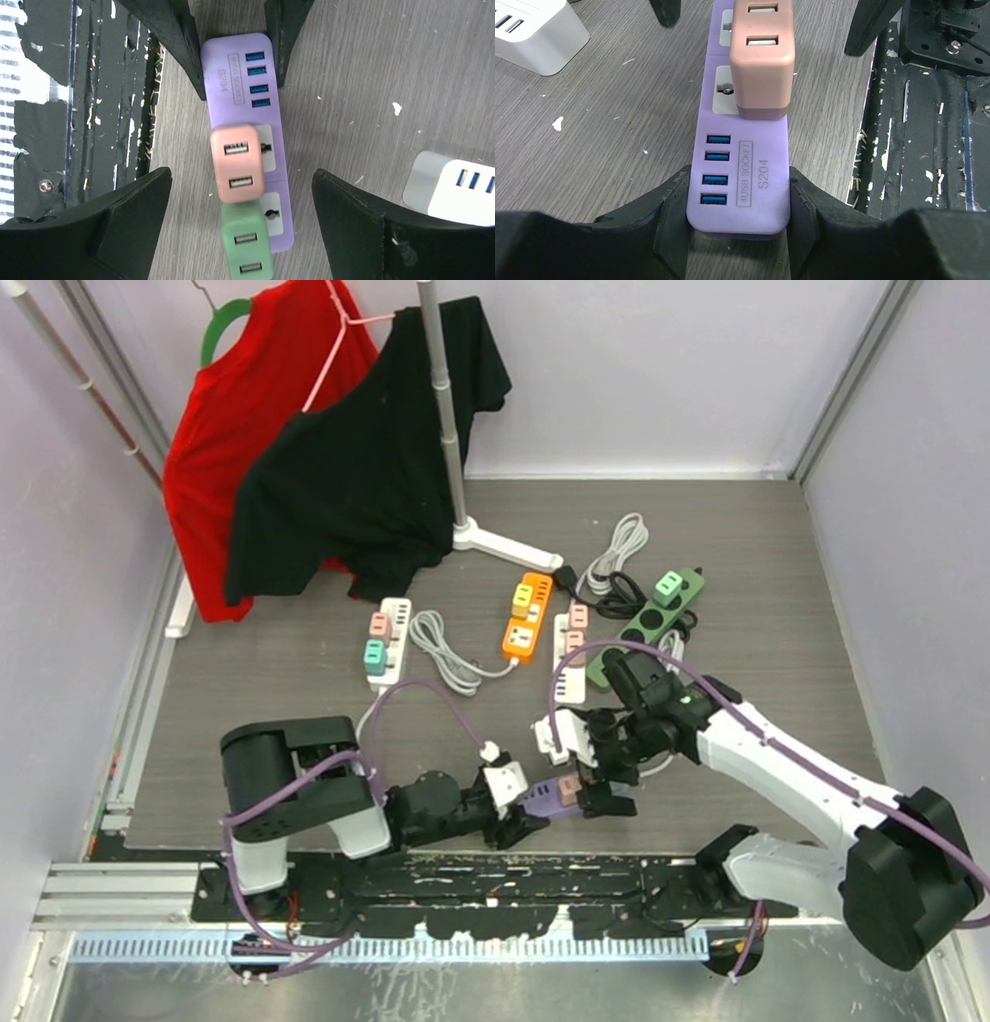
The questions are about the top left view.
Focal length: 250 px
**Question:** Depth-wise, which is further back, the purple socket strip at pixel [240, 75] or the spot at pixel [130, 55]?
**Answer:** the spot at pixel [130, 55]

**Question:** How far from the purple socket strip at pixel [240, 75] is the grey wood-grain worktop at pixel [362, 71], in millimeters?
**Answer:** 100 millimeters

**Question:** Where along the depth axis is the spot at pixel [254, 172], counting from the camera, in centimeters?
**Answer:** 13.0 centimeters

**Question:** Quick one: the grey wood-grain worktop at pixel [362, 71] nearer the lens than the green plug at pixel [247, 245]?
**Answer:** no

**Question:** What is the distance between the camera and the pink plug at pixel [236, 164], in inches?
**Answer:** 5.0 inches

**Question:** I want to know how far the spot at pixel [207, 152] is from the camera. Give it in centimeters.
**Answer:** 21.0 centimeters

